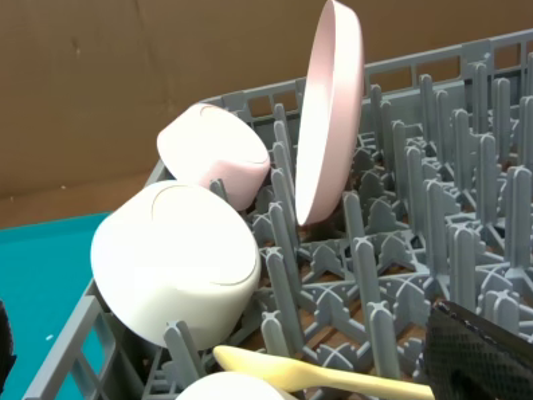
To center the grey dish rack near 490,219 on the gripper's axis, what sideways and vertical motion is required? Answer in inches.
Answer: 8.6 inches to the right, 4.5 inches down
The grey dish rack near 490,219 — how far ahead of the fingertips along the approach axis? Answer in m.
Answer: 0.227 metres
